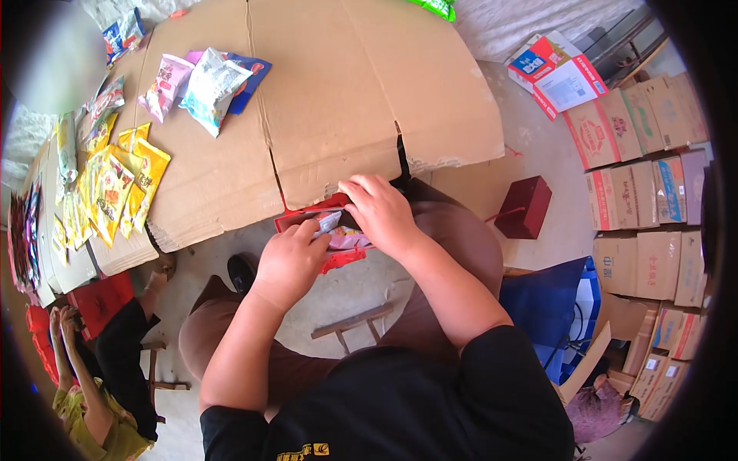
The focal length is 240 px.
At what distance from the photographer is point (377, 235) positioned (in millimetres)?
353

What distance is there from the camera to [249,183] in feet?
1.168

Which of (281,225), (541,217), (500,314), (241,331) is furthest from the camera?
(541,217)

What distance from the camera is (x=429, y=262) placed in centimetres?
34.3

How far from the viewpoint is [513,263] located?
3.287 ft

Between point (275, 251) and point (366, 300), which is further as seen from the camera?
point (366, 300)

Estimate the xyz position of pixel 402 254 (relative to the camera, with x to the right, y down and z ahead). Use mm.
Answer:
(65, 50, 353)

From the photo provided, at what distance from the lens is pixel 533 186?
813mm

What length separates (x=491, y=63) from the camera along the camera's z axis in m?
1.013

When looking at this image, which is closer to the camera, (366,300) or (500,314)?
(500,314)

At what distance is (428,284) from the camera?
34.7 cm

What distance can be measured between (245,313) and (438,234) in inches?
13.81

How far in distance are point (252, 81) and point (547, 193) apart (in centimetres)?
112.3

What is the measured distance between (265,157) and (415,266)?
292mm

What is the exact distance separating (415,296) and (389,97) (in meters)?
0.409

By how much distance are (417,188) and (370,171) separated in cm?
26.3

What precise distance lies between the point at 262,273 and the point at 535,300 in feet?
1.925

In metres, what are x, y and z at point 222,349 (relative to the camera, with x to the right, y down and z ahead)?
(-0.204, 0.191, 0.271)

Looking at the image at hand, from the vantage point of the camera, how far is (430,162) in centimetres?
43.9

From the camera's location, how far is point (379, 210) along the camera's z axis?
33.9 cm

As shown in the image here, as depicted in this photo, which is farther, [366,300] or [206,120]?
[366,300]

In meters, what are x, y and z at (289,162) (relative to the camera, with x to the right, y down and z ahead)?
(-0.112, -0.096, 0.366)

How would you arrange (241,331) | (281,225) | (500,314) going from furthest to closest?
(281,225)
(500,314)
(241,331)
